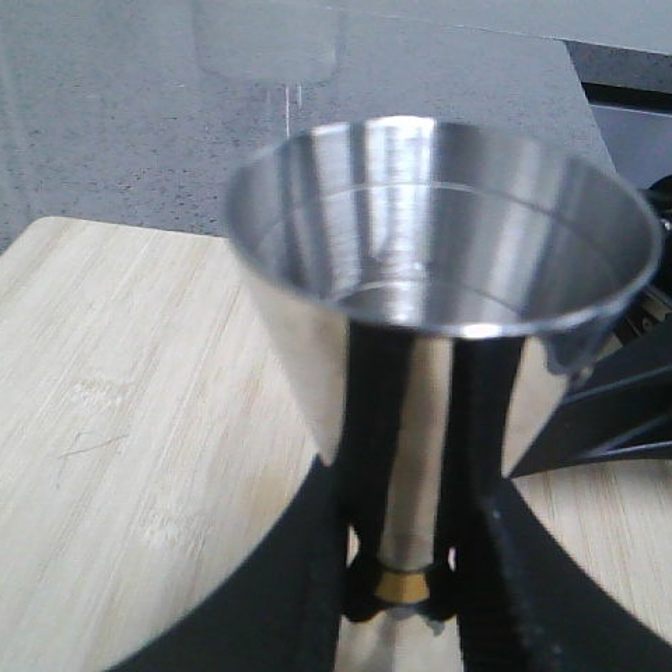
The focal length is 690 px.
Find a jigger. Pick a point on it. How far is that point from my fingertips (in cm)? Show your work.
Where the fingertips would meet: at (405, 504), depth ≈ 11.6 cm
Jigger: at (445, 269), depth ≈ 11.2 cm
Forward = object depth − fingertip depth = 11.2 − 11.6 = -0.4 cm
Right of the fingertips ≈ 0.7 cm
Down from the fingertips ≈ -3.9 cm
Total distance = √(forward² + right² + down²) = √((-0.4)² + 0.7² + (-3.9)²) = 4.0 cm
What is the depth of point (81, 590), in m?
0.179
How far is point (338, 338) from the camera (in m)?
0.068
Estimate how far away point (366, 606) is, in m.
0.072
